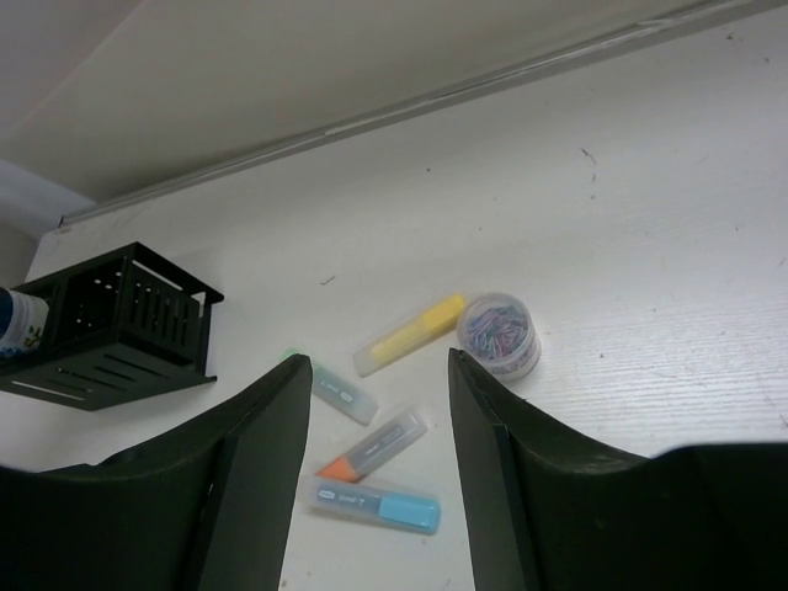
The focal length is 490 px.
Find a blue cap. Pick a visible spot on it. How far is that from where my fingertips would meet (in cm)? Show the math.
Where the fingertips would meet: pixel (379, 362), depth ≈ 14.9 cm
Blue cap: pixel (416, 514), depth ≈ 37.1 cm
Ahead = object depth - fingertip depth = 37.1 - 14.9 = 22.2 cm
Right of the fingertips ≈ 2.1 cm
Down from the fingertips ≈ 14.5 cm
Straight-line distance = √(ahead² + right² + down²) = √(22.2² + 2.1² + 14.5²) = 26.6 cm
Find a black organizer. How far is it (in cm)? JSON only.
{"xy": [124, 339], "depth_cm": 42.5}
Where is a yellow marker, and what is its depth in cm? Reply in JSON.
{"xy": [436, 320], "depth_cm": 43.7}
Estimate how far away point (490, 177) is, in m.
0.500
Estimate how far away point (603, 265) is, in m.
0.415
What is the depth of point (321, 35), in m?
0.530
